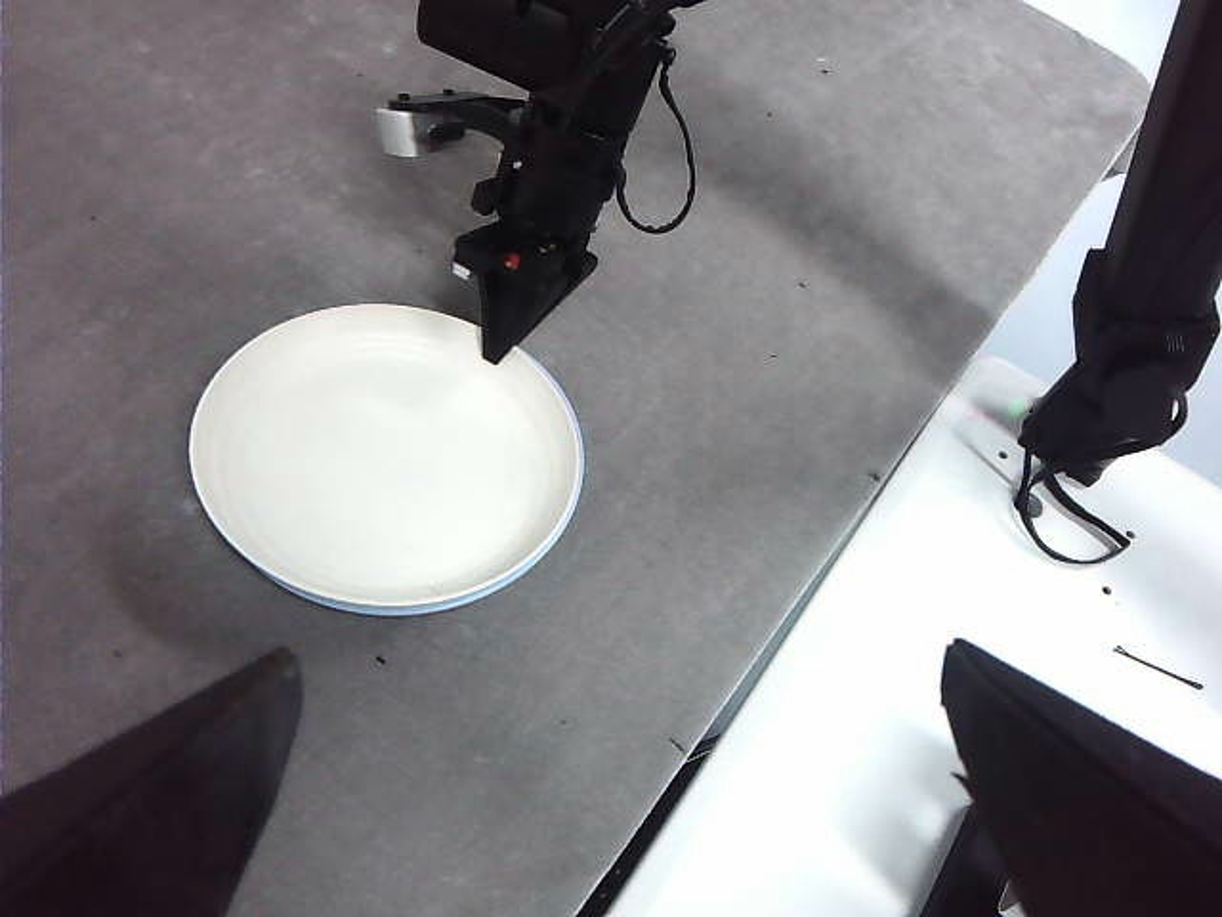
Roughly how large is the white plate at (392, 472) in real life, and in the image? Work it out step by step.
True span ≈ 21.1 cm
Edge pixels: (195, 412), (573, 507)
Apparent span = sqrt((573 - 195)^2 + (507 - 412)^2) = 390 px
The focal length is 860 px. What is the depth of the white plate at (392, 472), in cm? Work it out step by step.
Depth = focal length * true span / apparent span = 860 * 21.1 / 390 = 46.5 cm
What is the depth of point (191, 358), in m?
0.518
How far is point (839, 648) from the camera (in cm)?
49.1
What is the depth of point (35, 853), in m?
0.074
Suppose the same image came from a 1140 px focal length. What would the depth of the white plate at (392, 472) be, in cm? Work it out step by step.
Depth = focal length * true span / apparent span = 1140 * 21.1 / 390 = 61.7 cm
